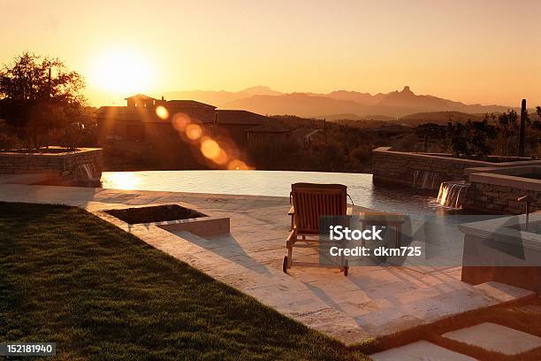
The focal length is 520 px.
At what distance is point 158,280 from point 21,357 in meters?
1.99

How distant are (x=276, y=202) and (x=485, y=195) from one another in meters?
5.30

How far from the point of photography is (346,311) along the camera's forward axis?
205 inches

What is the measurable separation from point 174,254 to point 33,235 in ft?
7.92

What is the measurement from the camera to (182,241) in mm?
7715

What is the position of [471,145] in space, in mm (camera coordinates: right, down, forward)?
(7712, -1339, 20031)

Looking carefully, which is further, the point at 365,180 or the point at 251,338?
the point at 365,180

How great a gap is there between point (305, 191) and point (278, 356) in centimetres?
343

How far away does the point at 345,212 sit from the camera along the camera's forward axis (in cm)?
720

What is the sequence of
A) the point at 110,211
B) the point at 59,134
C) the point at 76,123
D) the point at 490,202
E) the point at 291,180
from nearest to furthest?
the point at 110,211 → the point at 490,202 → the point at 291,180 → the point at 76,123 → the point at 59,134

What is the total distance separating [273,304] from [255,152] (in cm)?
2819

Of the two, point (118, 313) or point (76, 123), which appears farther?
point (76, 123)

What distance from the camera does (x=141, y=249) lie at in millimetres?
7051

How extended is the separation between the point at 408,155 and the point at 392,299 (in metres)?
13.7

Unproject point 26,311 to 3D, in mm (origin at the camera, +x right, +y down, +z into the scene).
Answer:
(-2227, 1201, 4777)

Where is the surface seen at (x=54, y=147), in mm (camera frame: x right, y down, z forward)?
(-8845, -1357, 21375)

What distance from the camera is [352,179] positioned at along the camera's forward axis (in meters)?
20.4

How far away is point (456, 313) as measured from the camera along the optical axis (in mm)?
4957

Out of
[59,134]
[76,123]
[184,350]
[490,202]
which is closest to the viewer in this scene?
[184,350]

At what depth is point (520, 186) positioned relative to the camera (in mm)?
11914

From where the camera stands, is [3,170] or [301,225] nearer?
[301,225]

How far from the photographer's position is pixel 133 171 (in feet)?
80.8

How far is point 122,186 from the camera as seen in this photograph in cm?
1714
